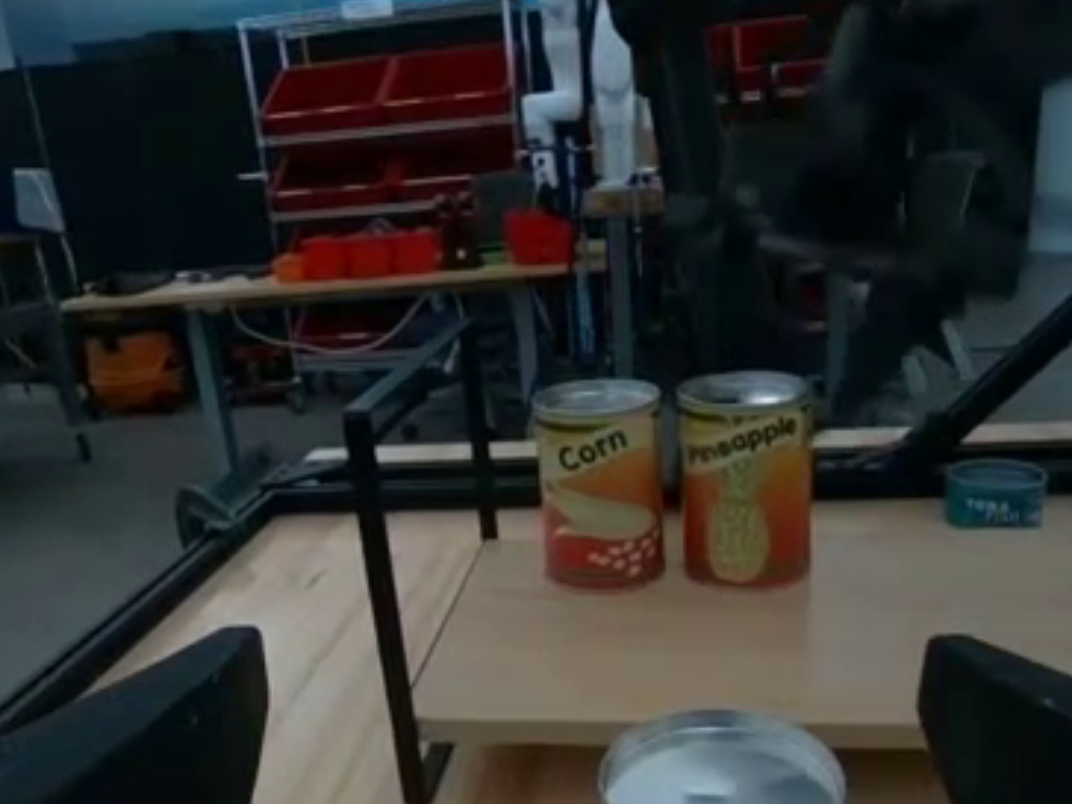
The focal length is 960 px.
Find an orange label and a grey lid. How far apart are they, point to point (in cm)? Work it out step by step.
Orange label: at (599, 466), depth: about 47.8 cm
Grey lid: at (723, 784), depth: about 27.0 cm
Difference across the image: about 10.3 cm
Depth difference = 47.8 - 27.0 = 20.8 cm
Distance = sqrt(difference across the image^2 + depth difference^2) = sqrt(10.3^2 + 20.8^2) = 23.2 cm
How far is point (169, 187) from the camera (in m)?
3.90
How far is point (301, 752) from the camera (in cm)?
47.2
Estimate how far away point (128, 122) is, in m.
3.92
